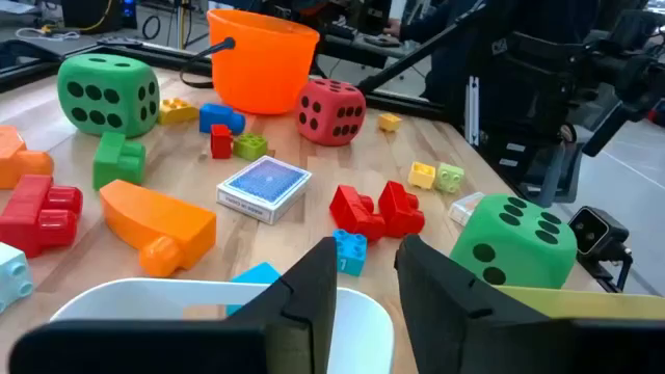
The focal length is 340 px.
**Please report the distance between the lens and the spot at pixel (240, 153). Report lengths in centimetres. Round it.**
The spot at pixel (240, 153) lies at roughly 42 cm from the camera.

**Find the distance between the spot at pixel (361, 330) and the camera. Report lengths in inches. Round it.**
In this image, the depth of the spot at pixel (361, 330) is roughly 7 in.

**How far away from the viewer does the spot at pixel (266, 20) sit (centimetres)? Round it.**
Seen from the camera, the spot at pixel (266, 20) lies at a depth of 59 cm.

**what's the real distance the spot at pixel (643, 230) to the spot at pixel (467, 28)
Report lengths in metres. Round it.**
The spot at pixel (643, 230) and the spot at pixel (467, 28) are 2.42 m apart.

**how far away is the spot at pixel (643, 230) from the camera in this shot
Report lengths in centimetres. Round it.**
The estimated depth of the spot at pixel (643, 230) from the camera is 220 cm.

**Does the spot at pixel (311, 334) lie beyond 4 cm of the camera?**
Yes.

